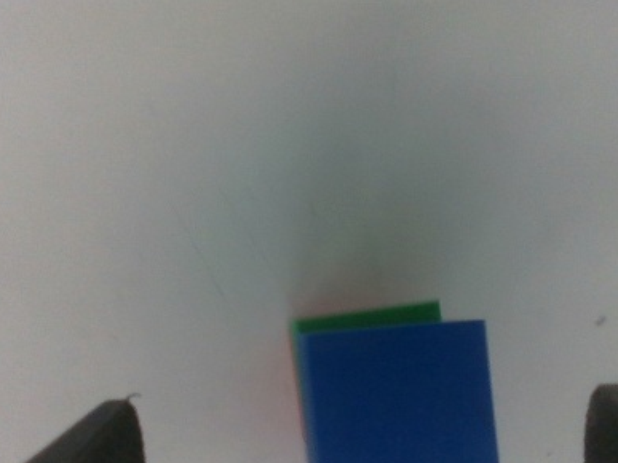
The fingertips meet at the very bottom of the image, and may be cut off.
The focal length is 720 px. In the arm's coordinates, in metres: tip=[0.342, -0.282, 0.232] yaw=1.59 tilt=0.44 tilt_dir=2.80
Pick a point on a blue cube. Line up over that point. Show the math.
Blue cube: pixel (401, 419)
Going straight down, the gripper lands at: (310, 381)
Offset right in the picture ≈ 0.027 m
Offset up in the picture ≈ -0.013 m
Picture right, in the arm's axes = (cos(yaw), sin(yaw)) = (cos(1.59), sin(1.59)) = (-0.019, 1.000)
Picture up, in the arm's axes = (-sin(yaw), cos(yaw)) = (-1.000, -0.019)
Move = offset right · picture right + offset up · picture up = 0.027 · (-0.019, 1.000) + (-0.013) · (-1.000, -0.019) = (0.012, 0.027) m
Target = tip + move = (0.342, -0.282) + (0.012, 0.027) = (0.354, -0.255) m
Length of the move = √(0.012² + 0.027²) = 0.030 m
Lined up before moving (within 0.02 m)? 0.030 ≥ 0.02, so no
